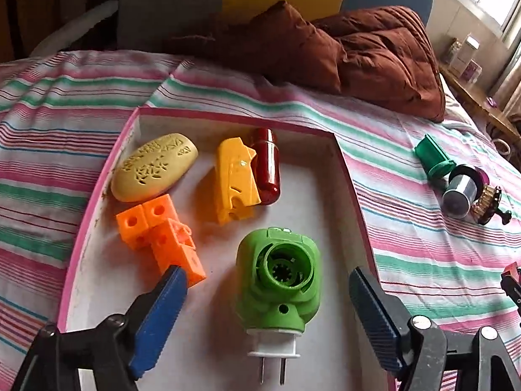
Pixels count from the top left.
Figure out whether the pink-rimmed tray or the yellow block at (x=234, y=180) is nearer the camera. The yellow block.
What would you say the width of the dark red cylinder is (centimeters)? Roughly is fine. 2 cm.
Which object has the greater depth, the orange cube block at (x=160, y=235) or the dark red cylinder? The dark red cylinder.
